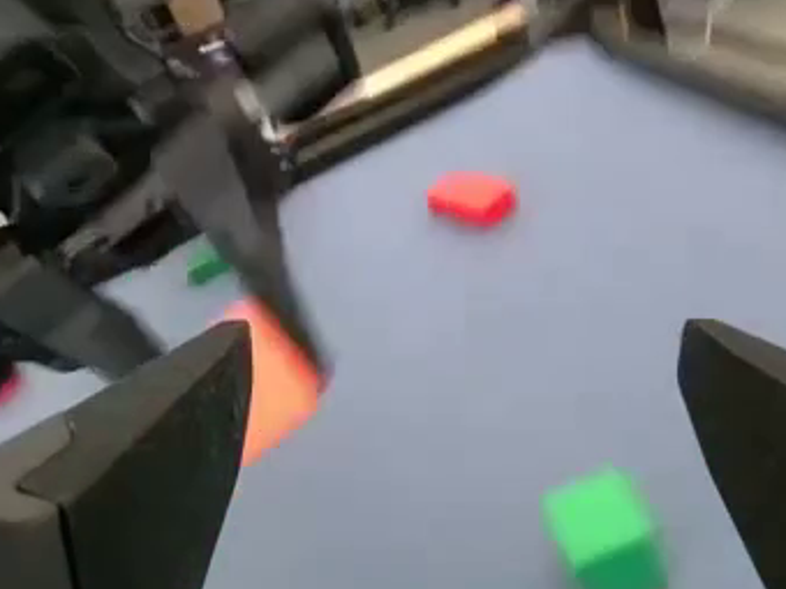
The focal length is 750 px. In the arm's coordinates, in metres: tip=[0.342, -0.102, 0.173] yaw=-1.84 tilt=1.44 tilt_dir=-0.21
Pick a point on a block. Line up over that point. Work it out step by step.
Block: at (599, 516)
Going straight down, the gripper lands: below the image
Offset right in the image: about 0.000 m
Offset up in the image: about 0.088 m
Image right, in the arm's axes = (cos(yaw), sin(yaw)) = (cos(-1.84), sin(-1.84)) = (-0.266, -0.964)
Image up, in the arm's axes = (-sin(yaw), cos(yaw)) = (0.964, -0.266)
Move = offset right * image right + offset up * image up = 0.000 * (-0.266, -0.964) + 0.088 * (0.964, -0.266) = (0.085, -0.023) m
Goal = tip + move = (0.342, -0.102) + (0.085, -0.023) = (0.427, -0.125) m
Distance to move = sqrt(0.085^2 + (-0.023)^2) = 0.088 m
Lined up before moving (within 0.02 m)? 0.088 >= 0.02, so no
